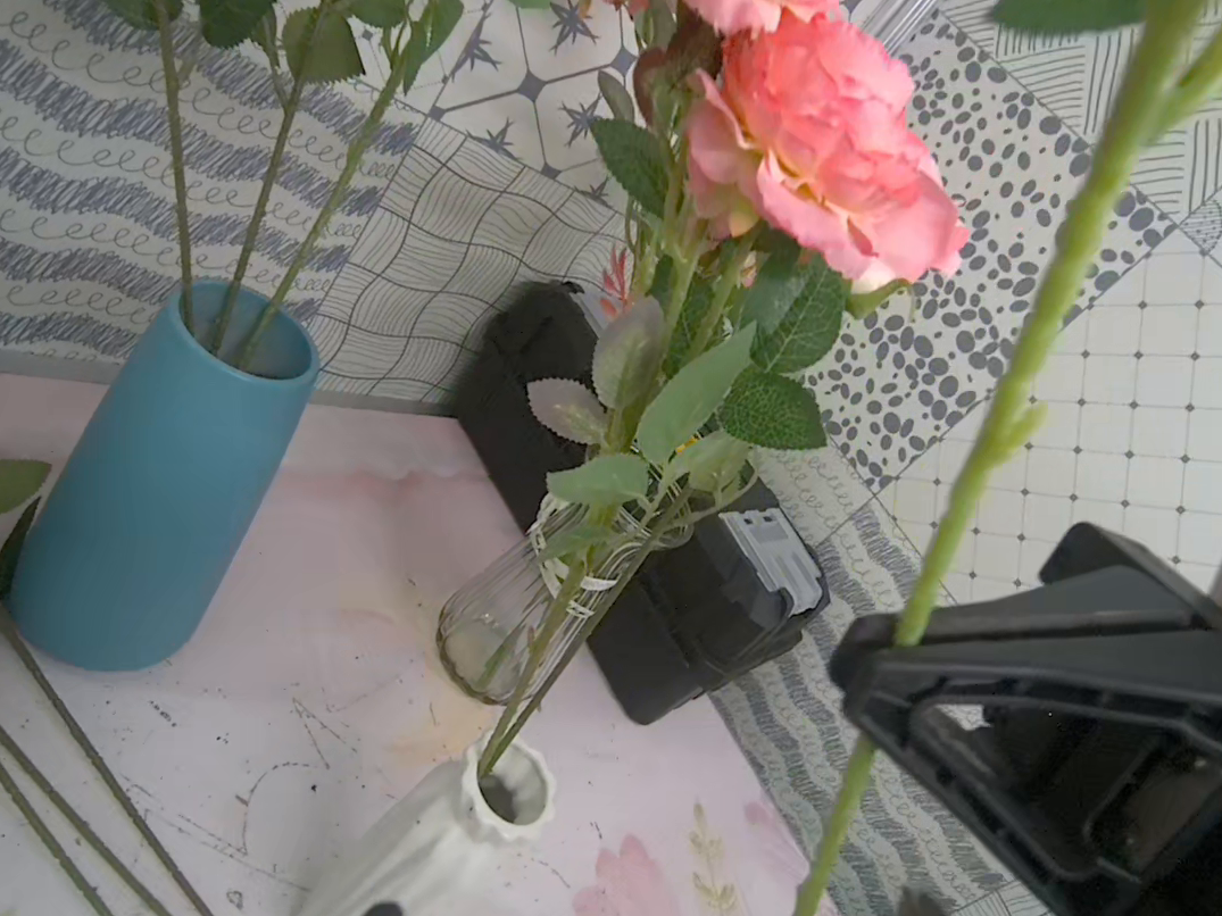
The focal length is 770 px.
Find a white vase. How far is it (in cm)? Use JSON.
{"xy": [434, 847], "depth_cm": 35.1}
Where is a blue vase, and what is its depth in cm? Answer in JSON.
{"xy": [169, 473], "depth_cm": 36.4}
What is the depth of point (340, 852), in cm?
47.2
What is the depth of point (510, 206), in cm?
70.5
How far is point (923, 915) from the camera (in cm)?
8.8
